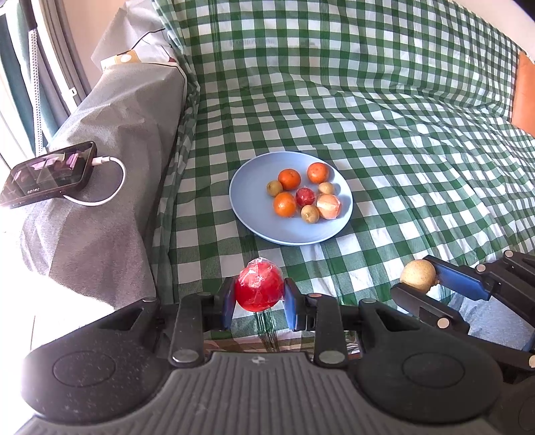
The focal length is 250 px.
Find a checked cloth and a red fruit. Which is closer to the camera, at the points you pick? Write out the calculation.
Checked cloth: at (396, 92), depth ≈ 63.9 cm
Red fruit: at (259, 287), depth ≈ 13.4 cm
Depths: 13.4 < 63.9
Closer: red fruit
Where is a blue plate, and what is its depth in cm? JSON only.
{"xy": [251, 203], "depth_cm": 39.1}
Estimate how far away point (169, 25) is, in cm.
45.4
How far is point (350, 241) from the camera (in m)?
0.36
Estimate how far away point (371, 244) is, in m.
0.36
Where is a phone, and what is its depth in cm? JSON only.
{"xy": [60, 172], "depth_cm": 21.7}
